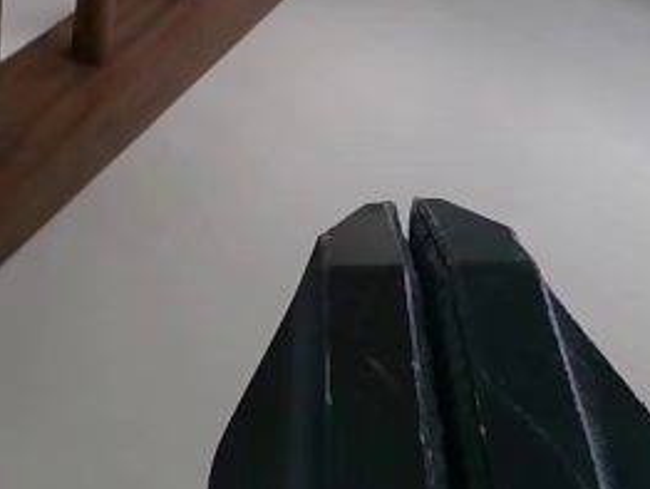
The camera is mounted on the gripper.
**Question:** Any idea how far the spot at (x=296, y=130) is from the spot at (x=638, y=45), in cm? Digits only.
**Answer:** 13.3

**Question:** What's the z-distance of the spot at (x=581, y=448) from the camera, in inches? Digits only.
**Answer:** 2.6

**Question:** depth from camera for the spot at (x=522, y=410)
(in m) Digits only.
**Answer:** 0.068

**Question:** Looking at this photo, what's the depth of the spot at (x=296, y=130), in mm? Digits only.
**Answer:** 238

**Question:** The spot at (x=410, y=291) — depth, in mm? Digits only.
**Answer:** 79

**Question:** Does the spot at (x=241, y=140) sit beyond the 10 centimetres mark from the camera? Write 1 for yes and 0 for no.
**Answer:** 1

